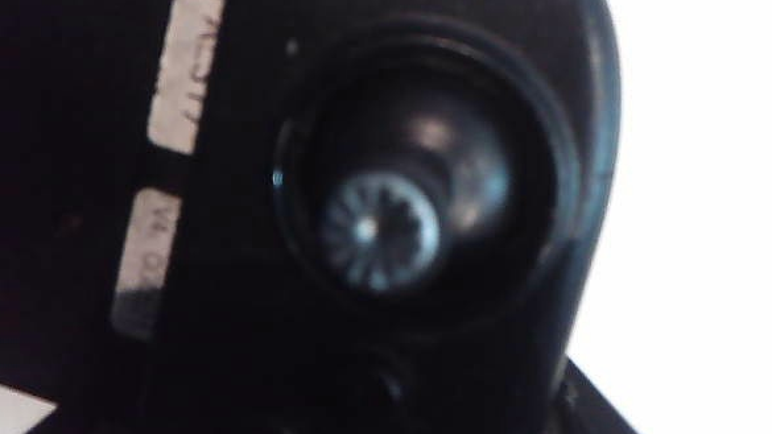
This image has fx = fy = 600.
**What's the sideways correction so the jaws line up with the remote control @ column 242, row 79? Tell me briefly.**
Estimate: 0.9 centimeters to the left.

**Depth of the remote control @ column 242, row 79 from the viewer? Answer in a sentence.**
The camera is 6.4 centimeters from the remote control @ column 242, row 79.

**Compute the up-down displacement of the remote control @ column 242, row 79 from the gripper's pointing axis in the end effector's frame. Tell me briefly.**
Target offset 5.3 centimeters up.

